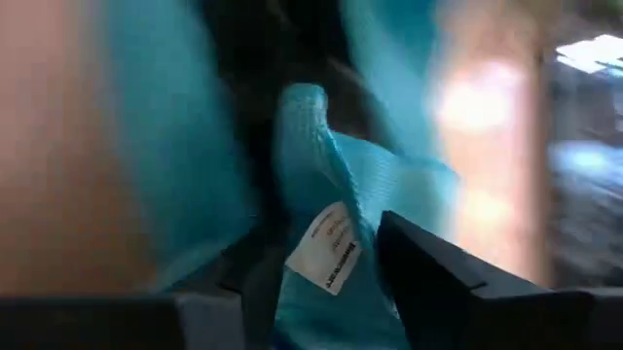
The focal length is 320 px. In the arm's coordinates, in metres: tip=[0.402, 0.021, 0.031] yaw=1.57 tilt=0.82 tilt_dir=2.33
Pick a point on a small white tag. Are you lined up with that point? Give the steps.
Small white tag: pixel (323, 258)
Going straight down, the gripper lands at: (341, 227)
Offset right in the picture ≈ -0.011 m
Offset up in the picture ≈ -0.009 m
Picture right, in the arm's axes = (cos(yaw), sin(yaw)) = (cos(1.57), sin(1.57)) = (0.001, 1.000)
Picture up, in the arm's axes = (-sin(yaw), cos(yaw)) = (-1.000, 0.001)
Move = offset right × picture right + offset up × picture up = -0.011 × (0.001, 1.000) + (-0.009) × (-1.000, 0.001) = (0.009, -0.011) m
New position = tip + move = (0.402, 0.021) + (0.009, -0.011) = (0.411, 0.010) m
Distance to move = √(0.009² + (-0.011)²) = 0.014 m
Lined up (within 0.02 m)? 0.014 < 0.02, so yes
